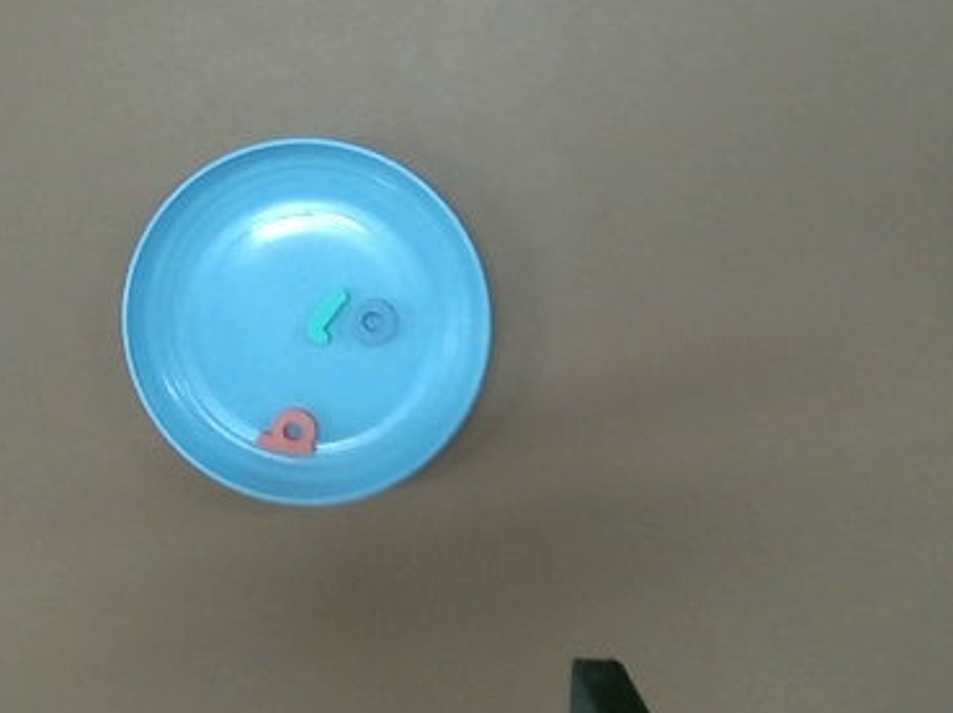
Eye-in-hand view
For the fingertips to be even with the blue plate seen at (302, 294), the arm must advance 38.9 cm.
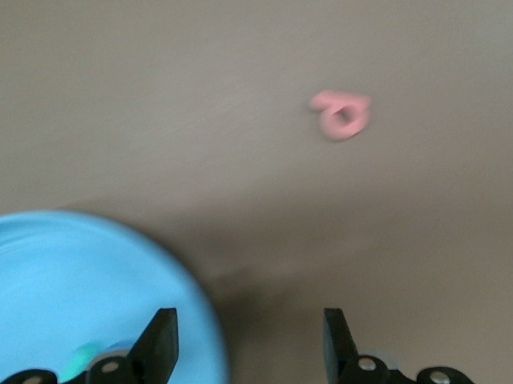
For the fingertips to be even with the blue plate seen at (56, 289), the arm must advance 6.5 cm.
